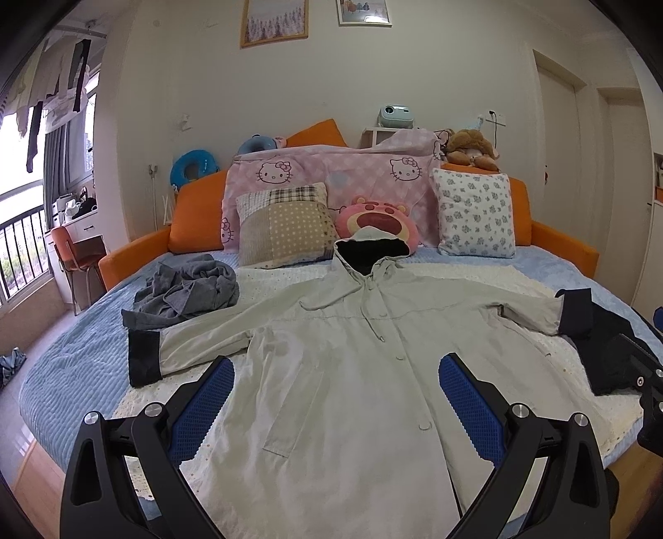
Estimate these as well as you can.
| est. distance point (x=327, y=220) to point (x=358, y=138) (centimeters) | 67.7 |
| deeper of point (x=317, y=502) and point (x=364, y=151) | point (x=364, y=151) |
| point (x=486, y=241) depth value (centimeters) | 97.4 |
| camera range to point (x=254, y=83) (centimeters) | 114.0 |
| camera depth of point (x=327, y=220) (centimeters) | 98.9 |
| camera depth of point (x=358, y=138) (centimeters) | 127.9 |
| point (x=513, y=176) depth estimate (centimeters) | 129.1 |
